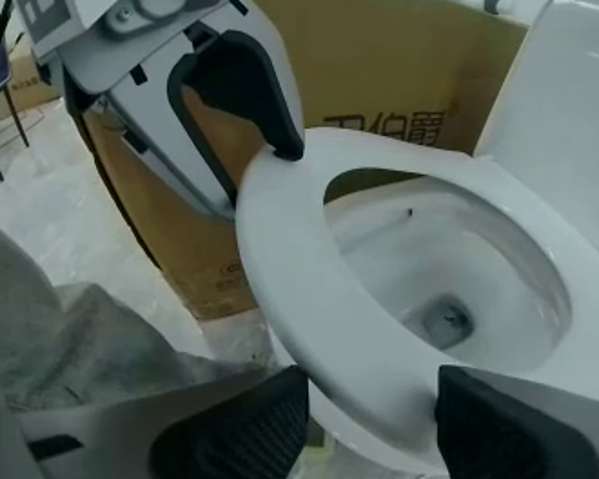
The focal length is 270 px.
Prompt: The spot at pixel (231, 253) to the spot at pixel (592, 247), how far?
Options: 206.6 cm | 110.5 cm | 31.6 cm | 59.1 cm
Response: 59.1 cm

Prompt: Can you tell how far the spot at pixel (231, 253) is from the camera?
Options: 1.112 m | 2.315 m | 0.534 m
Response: 0.534 m

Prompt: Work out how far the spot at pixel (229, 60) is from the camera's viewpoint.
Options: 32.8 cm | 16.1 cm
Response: 16.1 cm

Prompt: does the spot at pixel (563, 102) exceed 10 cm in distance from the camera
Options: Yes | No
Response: Yes

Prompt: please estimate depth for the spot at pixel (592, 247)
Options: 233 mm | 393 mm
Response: 233 mm

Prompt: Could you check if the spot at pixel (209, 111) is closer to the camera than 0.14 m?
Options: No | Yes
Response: No

